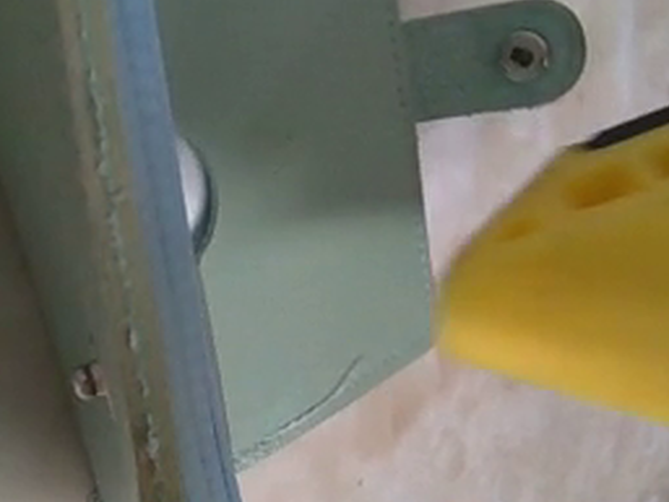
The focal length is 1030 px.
<question>What's the range from the camera to the grey-green card holder at column 259, row 105, in cm? Format: JSON</question>
<answer>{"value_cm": 16.9}</answer>
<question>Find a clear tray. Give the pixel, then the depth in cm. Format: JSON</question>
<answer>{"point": null, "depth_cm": null}</answer>
<question>Which one is deeper in the image, the spot at column 173, row 61 or the spot at column 597, row 102? Format: JSON</question>
<answer>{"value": "spot at column 597, row 102"}</answer>
<question>Can you tell how far the spot at column 389, row 37 is from the camera, in cm? Format: JSON</question>
<answer>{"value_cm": 18.5}</answer>
